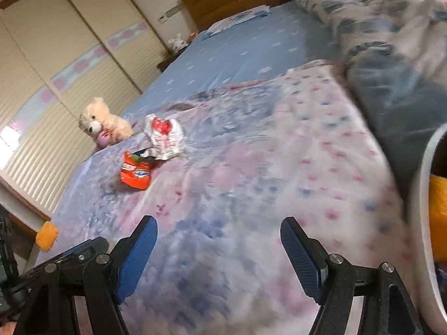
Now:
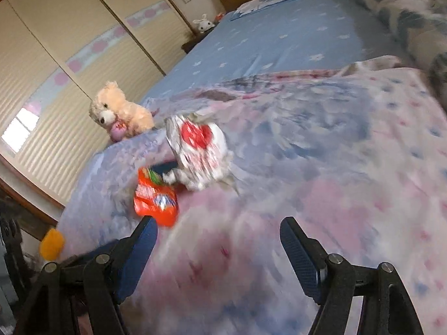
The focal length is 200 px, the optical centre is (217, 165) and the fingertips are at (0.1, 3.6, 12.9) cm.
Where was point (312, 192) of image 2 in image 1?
[231, 150]
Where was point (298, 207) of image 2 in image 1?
[221, 159]
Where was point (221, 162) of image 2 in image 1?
[178, 143]
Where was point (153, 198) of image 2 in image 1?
[134, 172]
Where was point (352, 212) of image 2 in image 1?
[253, 156]
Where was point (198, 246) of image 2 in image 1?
[163, 194]
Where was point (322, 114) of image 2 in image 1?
[245, 107]
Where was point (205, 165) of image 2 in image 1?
[167, 144]
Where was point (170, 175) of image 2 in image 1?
[145, 153]
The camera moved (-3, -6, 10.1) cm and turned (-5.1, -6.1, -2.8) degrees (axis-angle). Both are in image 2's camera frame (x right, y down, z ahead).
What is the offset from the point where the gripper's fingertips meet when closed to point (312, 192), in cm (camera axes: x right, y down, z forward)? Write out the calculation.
In image 1: (231, 150)
Lens distortion: small
Corrected for the turn = (231, 150) rotated by (5.1, 6.1, 2.8) degrees = (254, 133)
Parallax in y = 133 - 192 = -59 px
Pixels from centre = 133 - 165 = -32 px
Depth = (focal length × move down - pixels from centre × move ahead) / parallax = (200 × (-6) - (-32) × 10.1) / (-59) = (-1200 - (-323.2)) / (-59) = -876.8 / (-59) = 14.9 cm
Right of the camera ≈ 7.8 cm
Down from the camera ≈ 2.2 cm
From the fingertips = (right, down, depth) - fingertips = (7.8, 2.2, 14.9) - (0.1, 3.6, 12.9) = (7.7, -1.4, 2.0) cm
Between the fingers? no
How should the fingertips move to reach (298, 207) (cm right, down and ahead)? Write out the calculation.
In image 1: (221, 159)
Lens distortion: small
Corrected for the turn = (221, 159) rotated by (5.1, 6.1, 2.8) degrees = (243, 142)
Parallax in y = 142 - 207 = -65 px
Pixels from centre = 142 - 165 = -23 px
Depth = (focal length × move down - pixels from centre × move ahead) / parallax = (200 × (-6) - (-23) × 10.1) / (-65) = (-1200 - (-232.3)) / (-65) = -967.7 / (-65) = 14.9 cm
Right of the camera ≈ 6.5 cm
Down from the camera ≈ 3.4 cm
From the fingertips = (right, down, depth) - fingertips = (6.5, 3.4, 14.9) - (0.1, 3.6, 12.9) = (6.4, -0.2, 2.0) cm
Between the fingers? no
